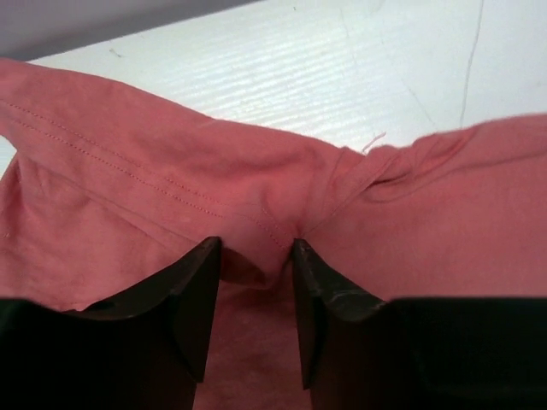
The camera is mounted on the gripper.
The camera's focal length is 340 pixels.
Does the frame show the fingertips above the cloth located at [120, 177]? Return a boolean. False
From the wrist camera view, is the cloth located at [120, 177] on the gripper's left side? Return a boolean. True
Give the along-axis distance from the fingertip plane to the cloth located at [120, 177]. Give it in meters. 0.035 m
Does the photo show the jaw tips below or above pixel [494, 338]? Above
